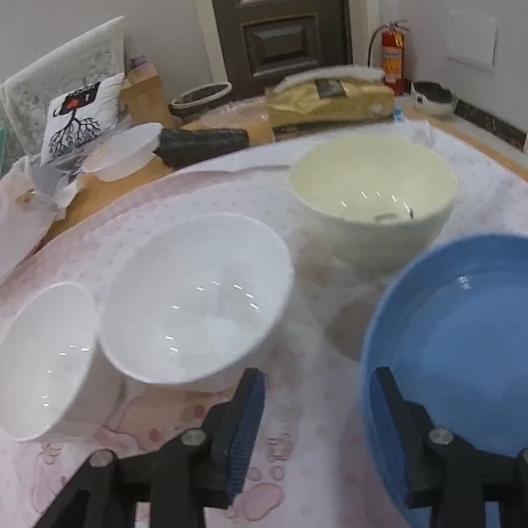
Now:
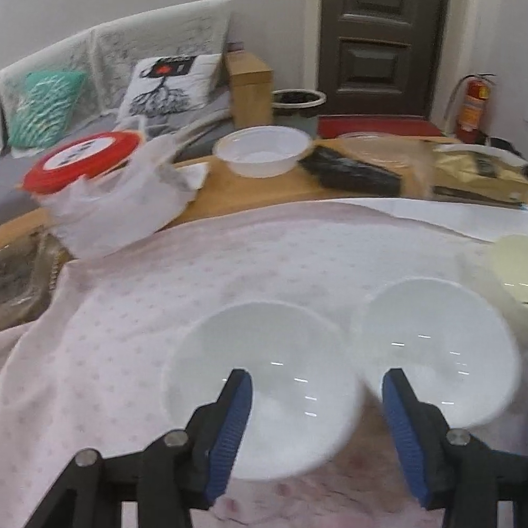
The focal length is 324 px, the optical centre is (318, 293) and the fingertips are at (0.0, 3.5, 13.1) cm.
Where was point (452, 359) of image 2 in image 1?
[244, 298]
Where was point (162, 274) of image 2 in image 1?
[36, 289]
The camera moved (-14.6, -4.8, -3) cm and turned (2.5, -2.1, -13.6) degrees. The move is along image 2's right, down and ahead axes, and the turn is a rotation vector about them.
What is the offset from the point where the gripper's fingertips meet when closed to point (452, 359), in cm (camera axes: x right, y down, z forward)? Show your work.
In image 1: (244, 298)
Lens distortion: significant, but it mostly cancels in the depth
With the camera's turn undone = (244, 298) rotated by (-2.5, 2.1, 13.6) degrees = (255, 296)
Disparity in x = 255 - 452 = -197 px
Pixels from centre = 255 - 318 = -63 px
Depth = (focal length * move right - pixels from centre * move ahead) / disparity = (324 * (-14.6) - (-63) * (-3)) / (-197) = (-4730.4 - 189) / (-197) = -4919.4 / (-197) = 25.0 cm
Right of the camera: about 11.2 cm
Down from the camera: about 5.6 cm
Offset = (right, down, depth) - fingertips = (11.2, 5.6, 25.0) - (0.0, 3.5, 13.1) = (11.2, 2.1, 11.9) cm
Between the fingers? no
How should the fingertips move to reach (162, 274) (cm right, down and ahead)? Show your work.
In image 1: (36, 289)
Lens distortion: too large to triangulate
Estimated depth: about 31.5 cm
Right of the camera: about -16.5 cm
Down from the camera: about -2.0 cm
Offset = (right, down, depth) - fingertips = (-16.5, -2.0, 31.5) - (0.0, 3.5, 13.1) = (-16.5, -5.5, 18.4) cm
Between the fingers? no
